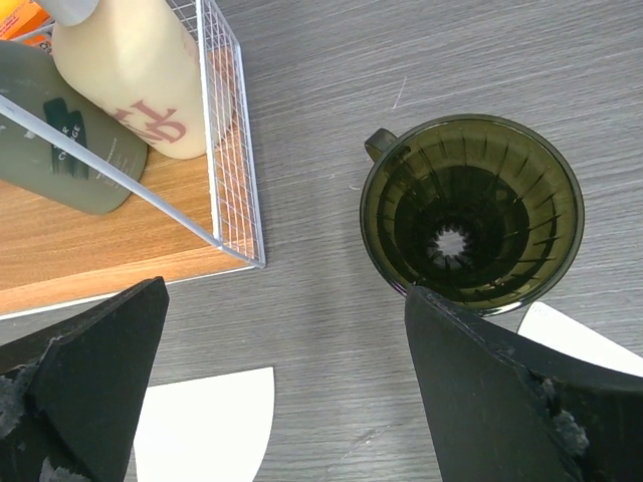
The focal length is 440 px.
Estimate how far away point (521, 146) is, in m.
0.222
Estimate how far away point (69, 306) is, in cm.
36.4
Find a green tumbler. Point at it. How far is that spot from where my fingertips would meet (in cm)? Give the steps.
Where the fingertips would meet: pixel (281, 291), depth ≈ 14.9 cm
Green tumbler: pixel (473, 205), depth ≈ 27.1 cm
Ahead = object depth - fingertip depth = 27.1 - 14.9 = 12.2 cm
Right of the fingertips ≈ 11.7 cm
Down from the fingertips ≈ -4.0 cm
Distance = sqrt(ahead^2 + right^2 + down^2) = sqrt(12.2^2 + 11.7^2 + (-4.0)^2) = 17.4 cm
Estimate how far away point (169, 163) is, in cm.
35.6
